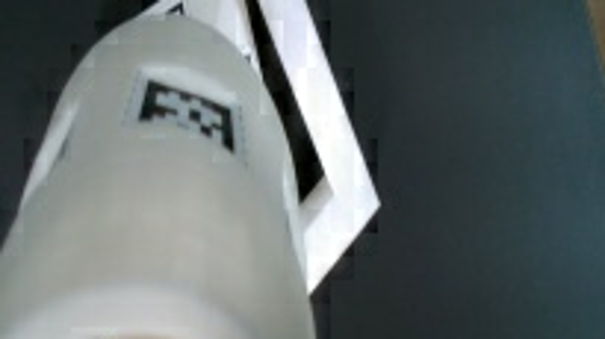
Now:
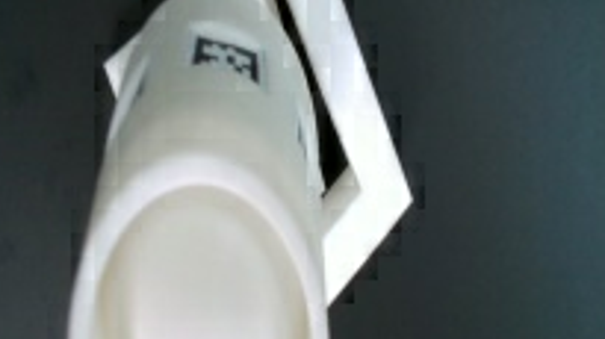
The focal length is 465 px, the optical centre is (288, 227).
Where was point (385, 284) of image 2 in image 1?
[357, 282]
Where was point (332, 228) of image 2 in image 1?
[305, 225]
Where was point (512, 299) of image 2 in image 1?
[476, 299]
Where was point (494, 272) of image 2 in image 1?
[459, 273]
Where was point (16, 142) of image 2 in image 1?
[15, 142]
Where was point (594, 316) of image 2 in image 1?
[556, 318]
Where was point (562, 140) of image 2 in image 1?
[521, 150]
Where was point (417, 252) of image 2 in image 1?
[387, 252]
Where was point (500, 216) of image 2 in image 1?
[464, 221]
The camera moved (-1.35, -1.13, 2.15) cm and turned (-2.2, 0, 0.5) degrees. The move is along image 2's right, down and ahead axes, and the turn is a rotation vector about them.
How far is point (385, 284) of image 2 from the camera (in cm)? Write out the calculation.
Match in image 1: (357, 282)
Lens distortion: small, but non-square pixels can throw off triangulation
Depth ≈ 28.9 cm
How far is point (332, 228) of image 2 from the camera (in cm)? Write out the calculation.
Match in image 1: (305, 225)
Lens distortion: small
Without the rotation = (305, 225) rotated by (2.2, 0, -0.5) degrees = (305, 207)
Parallax in x = 305 - 332 = -27 px
Pixels from centre = 305 - 288 = 17 px
Depth = (focal length × move right - pixels from centre × move ahead) / parallax = (465 × (-1.35) - 17 × 2.15) / (-27) = (-627.75 - 36.55) / (-27) = -664.3 / (-27) = 24.6 cm
